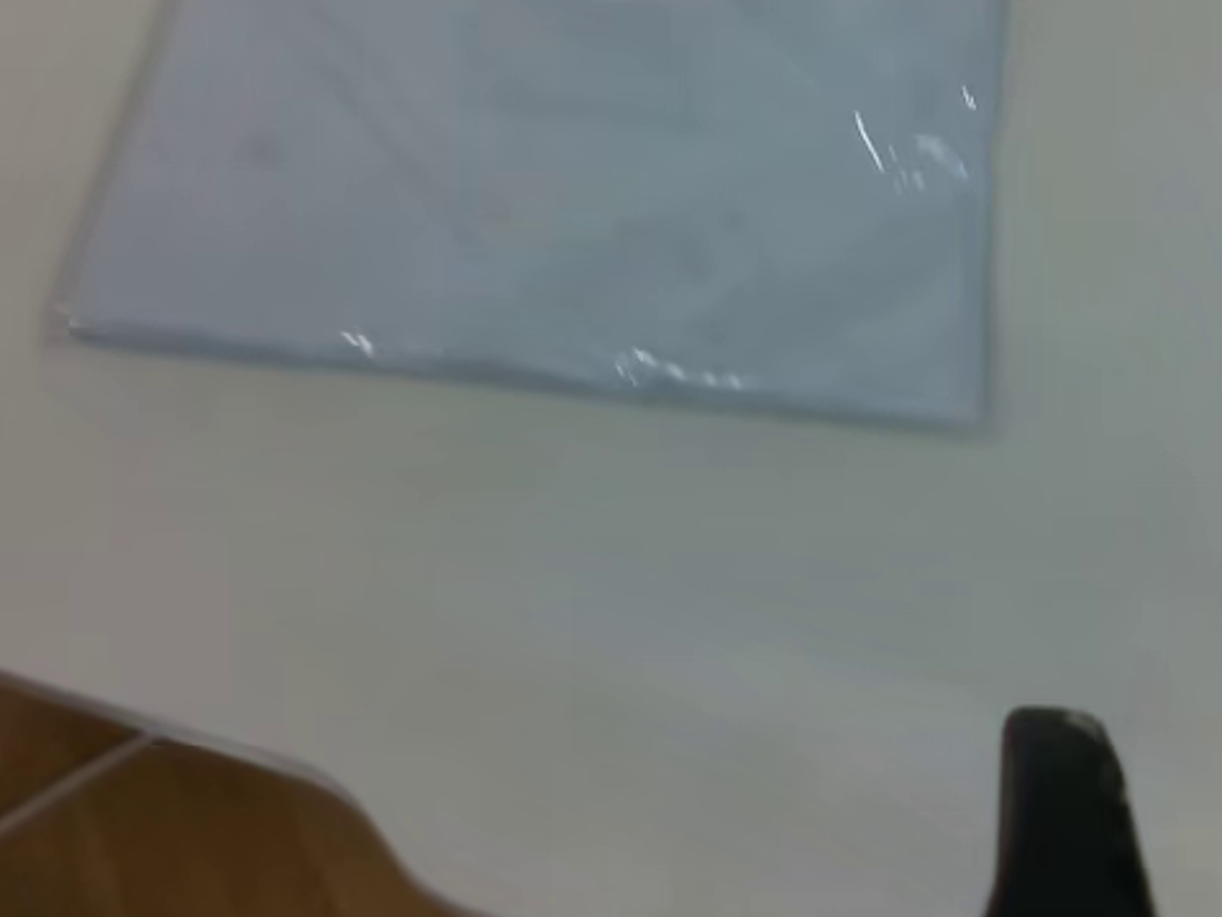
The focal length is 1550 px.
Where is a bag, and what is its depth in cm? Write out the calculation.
Location: (552, 147)
Edges: (132, 97), (992, 165)
Size in pixels = √((992 − 132)² + (165 − 97)²) = 863 px
Actual size ≈ 31.3 cm
Distance = focal length × actual size ÷ size in pixels = 1550 × 31.3 ÷ 863 = 56.2 cm
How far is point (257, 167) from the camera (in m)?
0.55
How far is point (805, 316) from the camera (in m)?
0.55
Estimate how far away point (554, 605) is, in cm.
48.7
